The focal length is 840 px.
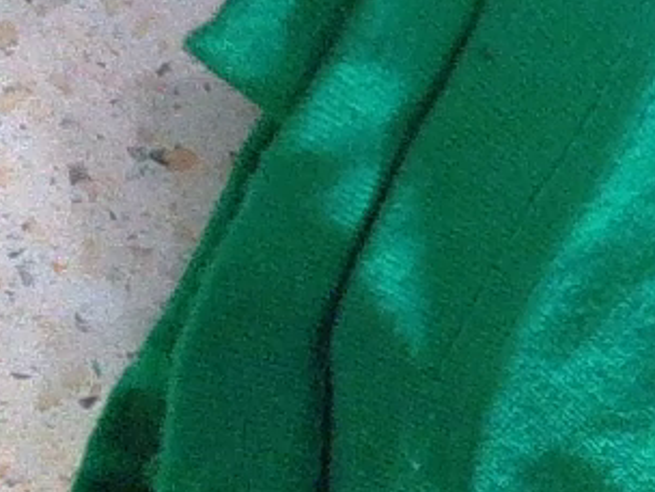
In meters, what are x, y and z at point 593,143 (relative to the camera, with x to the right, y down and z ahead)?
(0.027, -0.010, 0.086)

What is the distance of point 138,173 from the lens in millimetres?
89

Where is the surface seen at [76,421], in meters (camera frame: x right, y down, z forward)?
(-0.028, 0.019, 0.092)

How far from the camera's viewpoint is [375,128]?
3.31 inches

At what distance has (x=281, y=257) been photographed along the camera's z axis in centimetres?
8.4

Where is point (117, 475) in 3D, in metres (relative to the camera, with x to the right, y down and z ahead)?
(-0.022, 0.025, 0.089)

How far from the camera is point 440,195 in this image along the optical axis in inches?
3.36

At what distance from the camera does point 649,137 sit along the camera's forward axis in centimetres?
8.7

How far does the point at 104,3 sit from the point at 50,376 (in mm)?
40

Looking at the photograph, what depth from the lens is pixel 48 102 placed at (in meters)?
0.088

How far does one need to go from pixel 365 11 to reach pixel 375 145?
1.3cm

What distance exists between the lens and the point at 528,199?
0.086 meters

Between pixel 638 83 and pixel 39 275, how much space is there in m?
0.066

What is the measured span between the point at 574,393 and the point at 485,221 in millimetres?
22

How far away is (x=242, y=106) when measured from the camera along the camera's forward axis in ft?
0.292

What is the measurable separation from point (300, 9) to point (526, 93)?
0.024m

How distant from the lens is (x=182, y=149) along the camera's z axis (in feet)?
0.292

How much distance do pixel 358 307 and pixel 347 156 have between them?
0.015 metres
